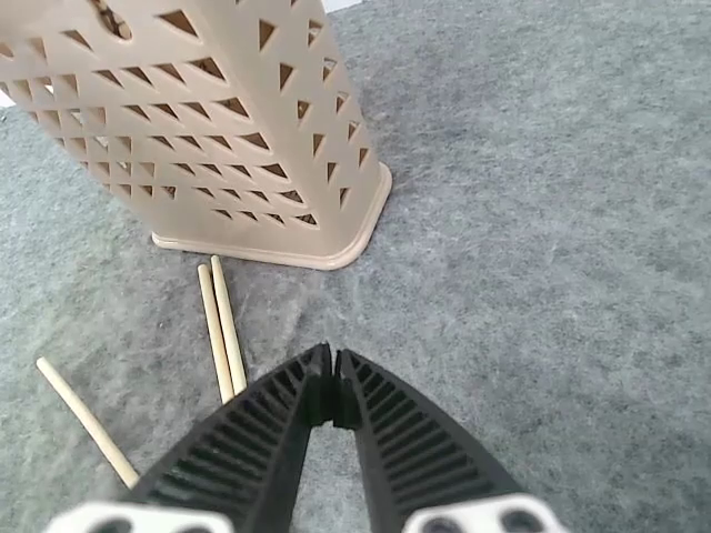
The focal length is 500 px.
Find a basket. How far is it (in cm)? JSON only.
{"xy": [223, 134], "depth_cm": 18.4}
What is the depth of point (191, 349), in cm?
23.9
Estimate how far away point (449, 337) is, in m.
0.20
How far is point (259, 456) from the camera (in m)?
0.09
